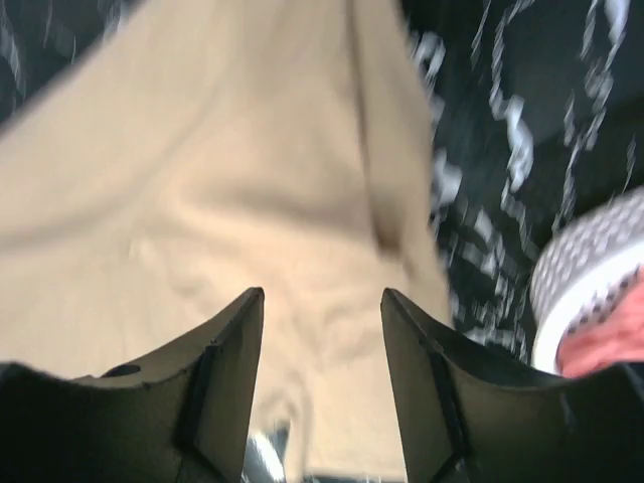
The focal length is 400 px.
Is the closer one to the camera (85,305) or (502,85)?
(502,85)

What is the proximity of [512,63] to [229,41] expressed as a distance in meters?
0.170

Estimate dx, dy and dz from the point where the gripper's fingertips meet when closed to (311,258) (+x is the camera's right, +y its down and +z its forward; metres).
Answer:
(-0.009, -0.010, 0.149)

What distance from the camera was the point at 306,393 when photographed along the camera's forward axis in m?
0.359

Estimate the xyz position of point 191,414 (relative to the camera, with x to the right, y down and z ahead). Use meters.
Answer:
(-0.024, 0.030, 0.071)

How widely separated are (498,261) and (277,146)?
6.96 inches

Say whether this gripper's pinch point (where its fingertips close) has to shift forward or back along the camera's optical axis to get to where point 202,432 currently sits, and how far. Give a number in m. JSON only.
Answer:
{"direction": "back", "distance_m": 0.072}

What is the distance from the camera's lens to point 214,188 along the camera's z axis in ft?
0.932

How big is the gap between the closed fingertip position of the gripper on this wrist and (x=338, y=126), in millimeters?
145

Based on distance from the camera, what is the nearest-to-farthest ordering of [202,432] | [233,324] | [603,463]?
[603,463] < [202,432] < [233,324]

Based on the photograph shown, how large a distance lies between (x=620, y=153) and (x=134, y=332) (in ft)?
1.298

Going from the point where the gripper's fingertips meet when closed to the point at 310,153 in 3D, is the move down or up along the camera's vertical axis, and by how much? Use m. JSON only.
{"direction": "up", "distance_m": 0.082}

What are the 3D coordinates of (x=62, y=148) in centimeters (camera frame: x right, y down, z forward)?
(-19.1, -7.1, 28.3)

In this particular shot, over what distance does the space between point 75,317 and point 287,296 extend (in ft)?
0.655

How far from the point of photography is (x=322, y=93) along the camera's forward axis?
0.248 m

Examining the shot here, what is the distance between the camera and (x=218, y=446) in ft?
0.290

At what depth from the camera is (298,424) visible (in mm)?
378

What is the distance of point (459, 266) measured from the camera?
289 millimetres

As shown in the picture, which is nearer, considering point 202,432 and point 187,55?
point 202,432

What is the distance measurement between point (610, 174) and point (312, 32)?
0.207 m

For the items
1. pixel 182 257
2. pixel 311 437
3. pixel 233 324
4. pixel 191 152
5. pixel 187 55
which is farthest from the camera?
pixel 311 437

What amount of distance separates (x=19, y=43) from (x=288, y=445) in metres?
0.395

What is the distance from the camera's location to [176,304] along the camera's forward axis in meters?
0.332

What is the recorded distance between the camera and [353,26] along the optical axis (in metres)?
0.230

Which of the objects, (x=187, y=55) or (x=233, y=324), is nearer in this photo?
(x=233, y=324)

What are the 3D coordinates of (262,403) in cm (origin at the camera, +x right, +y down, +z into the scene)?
(-6.0, 14.9, 37.1)

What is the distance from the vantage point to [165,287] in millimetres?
326
